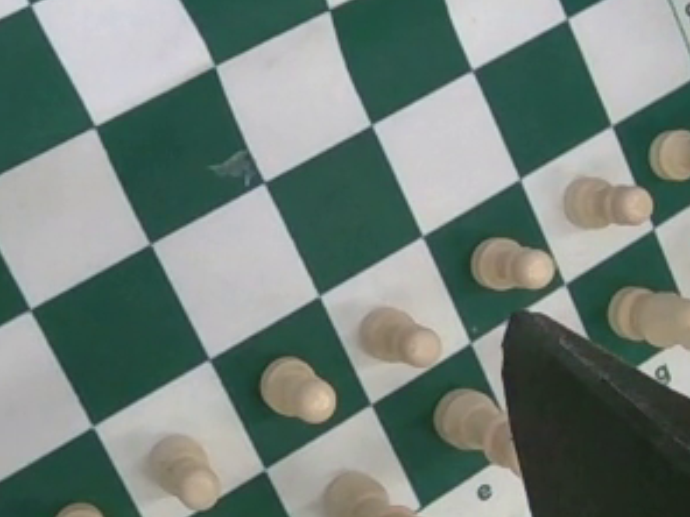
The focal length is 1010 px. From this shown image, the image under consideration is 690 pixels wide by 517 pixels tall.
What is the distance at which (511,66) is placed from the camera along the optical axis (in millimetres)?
313

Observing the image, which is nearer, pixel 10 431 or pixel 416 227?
pixel 10 431

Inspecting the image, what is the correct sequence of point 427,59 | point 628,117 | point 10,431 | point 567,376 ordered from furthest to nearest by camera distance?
point 628,117
point 427,59
point 10,431
point 567,376

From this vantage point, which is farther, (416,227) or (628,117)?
(628,117)

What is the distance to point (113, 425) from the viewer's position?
0.277 m

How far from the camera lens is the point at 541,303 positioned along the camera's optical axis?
1.063 ft

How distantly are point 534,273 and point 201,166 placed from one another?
9.9 cm

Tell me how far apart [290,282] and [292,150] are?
0.125 ft

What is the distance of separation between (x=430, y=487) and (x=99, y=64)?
0.526 feet

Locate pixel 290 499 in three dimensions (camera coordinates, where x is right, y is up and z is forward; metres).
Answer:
(-0.017, -0.070, 0.298)

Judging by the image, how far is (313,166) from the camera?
0.291 meters

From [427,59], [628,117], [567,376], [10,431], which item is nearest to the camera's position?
[567,376]

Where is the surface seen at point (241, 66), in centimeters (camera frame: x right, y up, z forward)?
(-2.9, 5.4, 27.8)

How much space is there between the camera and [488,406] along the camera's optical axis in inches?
11.90

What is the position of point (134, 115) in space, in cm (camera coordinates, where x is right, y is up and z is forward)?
(-5.7, 3.9, 26.8)

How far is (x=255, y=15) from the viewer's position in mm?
277

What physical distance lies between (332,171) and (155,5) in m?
0.069

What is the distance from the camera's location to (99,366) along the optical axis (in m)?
0.274

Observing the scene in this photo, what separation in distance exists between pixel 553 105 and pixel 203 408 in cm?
14.2

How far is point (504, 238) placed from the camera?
0.313 metres

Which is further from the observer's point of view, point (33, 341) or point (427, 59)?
point (427, 59)

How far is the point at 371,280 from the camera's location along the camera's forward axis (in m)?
0.301

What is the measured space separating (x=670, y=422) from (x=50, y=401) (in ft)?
0.660
